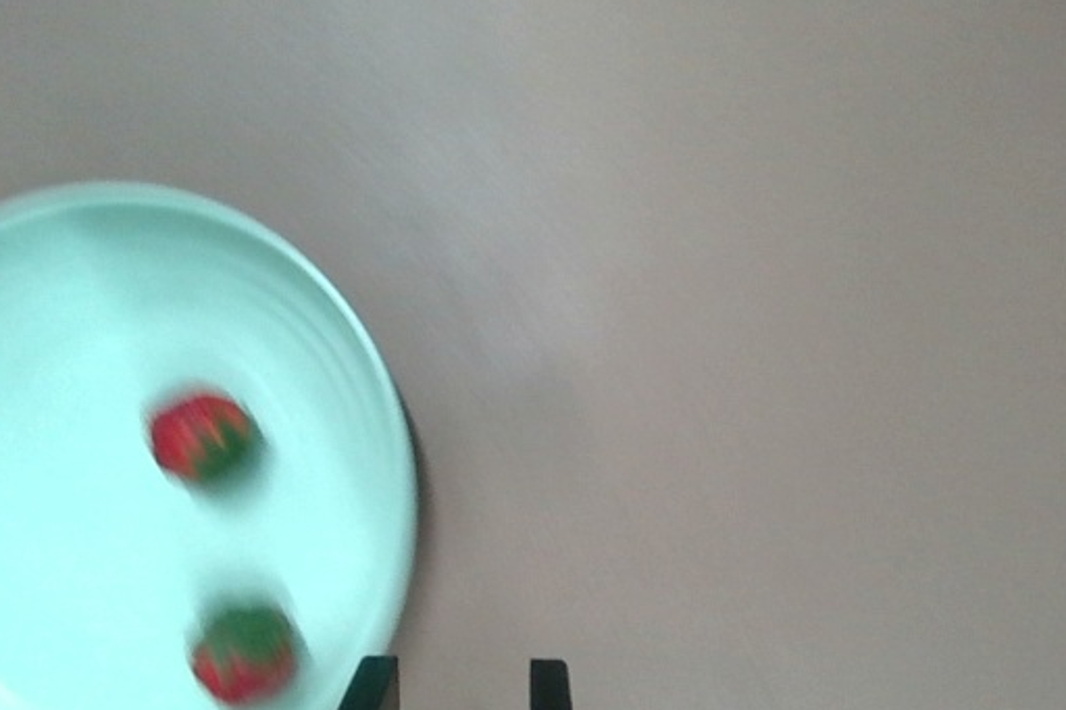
gripper aperture needed for the strawberry at pixel (244, 656)?
31 millimeters.
Say the depth of the strawberry at pixel (244, 656).
244 millimeters.
How much distance lies between the strawberry at pixel (244, 656) and the plate at pixel (32, 577), point to point?
86 millimeters.
